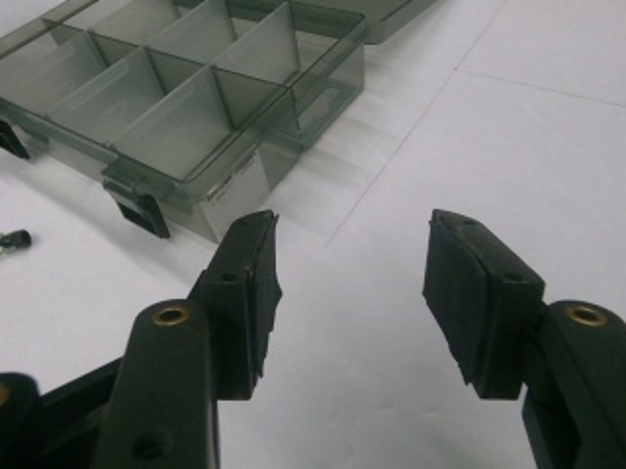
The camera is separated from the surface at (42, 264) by 8 in.
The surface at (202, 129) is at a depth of 8 in.
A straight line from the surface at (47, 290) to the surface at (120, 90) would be 4 in long.
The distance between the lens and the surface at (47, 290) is 7 in.
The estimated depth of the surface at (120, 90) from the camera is 9 in.
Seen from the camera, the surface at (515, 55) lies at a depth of 9 in.
